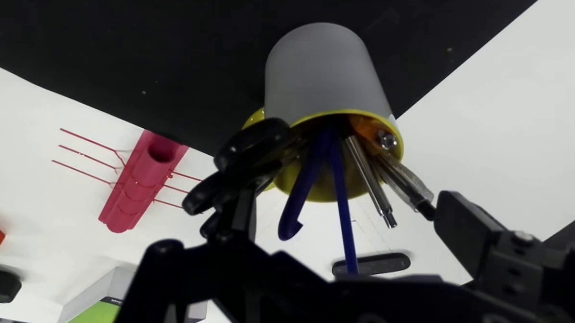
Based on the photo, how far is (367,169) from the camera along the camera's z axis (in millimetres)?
189

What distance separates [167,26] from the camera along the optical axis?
23.0 centimetres

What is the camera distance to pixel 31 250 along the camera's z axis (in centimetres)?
47.6

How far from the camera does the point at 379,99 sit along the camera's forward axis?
0.188 m

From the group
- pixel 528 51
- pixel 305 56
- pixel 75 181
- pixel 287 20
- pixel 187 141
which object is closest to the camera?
pixel 305 56

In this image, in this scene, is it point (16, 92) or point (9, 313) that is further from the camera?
point (9, 313)

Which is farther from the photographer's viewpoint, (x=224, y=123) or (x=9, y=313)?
(x=9, y=313)

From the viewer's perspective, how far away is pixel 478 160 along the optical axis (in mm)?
346

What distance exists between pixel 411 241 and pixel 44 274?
58.5 cm

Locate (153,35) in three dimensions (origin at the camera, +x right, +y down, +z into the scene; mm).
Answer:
(-96, -90, 235)

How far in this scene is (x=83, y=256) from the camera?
49.3 centimetres

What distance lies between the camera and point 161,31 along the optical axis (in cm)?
23.2

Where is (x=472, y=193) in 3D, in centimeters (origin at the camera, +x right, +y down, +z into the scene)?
(21.3, 3.7, 38.7)

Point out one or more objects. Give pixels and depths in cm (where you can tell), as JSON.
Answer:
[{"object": "dark blue hook-ended stick", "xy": [294, 213]}, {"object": "clear pen", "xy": [405, 184]}, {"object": "silver pen", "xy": [371, 184], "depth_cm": 18.9}, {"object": "white cup", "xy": [325, 74], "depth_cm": 19.1}, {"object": "thin blue stick", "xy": [340, 204]}]

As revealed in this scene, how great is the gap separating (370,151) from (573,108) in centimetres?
23.4

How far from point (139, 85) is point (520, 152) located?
14.37 inches

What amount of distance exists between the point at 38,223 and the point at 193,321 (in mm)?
300

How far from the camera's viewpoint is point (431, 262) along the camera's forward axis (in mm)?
517
